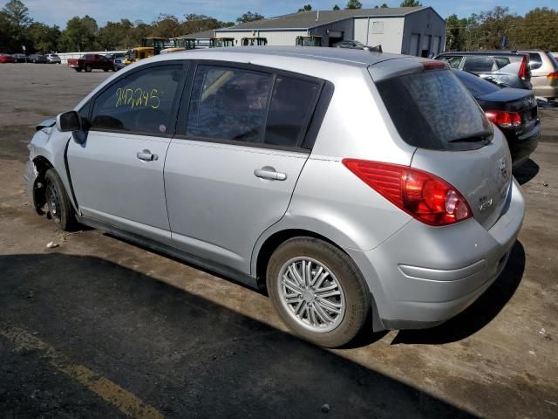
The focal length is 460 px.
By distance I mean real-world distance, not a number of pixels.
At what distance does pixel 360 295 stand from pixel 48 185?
3.55 m

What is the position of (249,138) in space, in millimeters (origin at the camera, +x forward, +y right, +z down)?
(2939, -185, -449)

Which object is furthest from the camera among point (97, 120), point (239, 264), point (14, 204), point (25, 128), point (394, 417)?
point (25, 128)

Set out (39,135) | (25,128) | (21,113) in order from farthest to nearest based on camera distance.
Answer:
(21,113) > (25,128) > (39,135)

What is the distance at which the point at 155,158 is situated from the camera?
336cm

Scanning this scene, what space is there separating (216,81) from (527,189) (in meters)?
4.88

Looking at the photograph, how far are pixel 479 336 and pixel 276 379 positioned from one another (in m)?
1.39

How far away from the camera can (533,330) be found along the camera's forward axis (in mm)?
3109

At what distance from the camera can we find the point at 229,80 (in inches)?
123

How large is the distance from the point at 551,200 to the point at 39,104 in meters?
15.5

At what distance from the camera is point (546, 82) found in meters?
14.3

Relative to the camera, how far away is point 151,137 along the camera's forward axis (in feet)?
11.3

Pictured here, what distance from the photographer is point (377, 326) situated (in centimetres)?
270

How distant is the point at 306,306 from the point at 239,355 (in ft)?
1.67

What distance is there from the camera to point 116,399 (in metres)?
2.46

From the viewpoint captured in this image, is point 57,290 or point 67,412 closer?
point 67,412

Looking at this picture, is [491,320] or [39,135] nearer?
[491,320]

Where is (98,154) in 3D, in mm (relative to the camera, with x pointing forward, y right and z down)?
(3797, -1478, -445)

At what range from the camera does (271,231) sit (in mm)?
2865

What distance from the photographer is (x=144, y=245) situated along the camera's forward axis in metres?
3.79

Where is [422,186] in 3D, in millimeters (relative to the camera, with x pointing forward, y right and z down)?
(2373, 732, -118)

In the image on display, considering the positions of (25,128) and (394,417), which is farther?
(25,128)

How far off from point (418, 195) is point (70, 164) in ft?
10.2
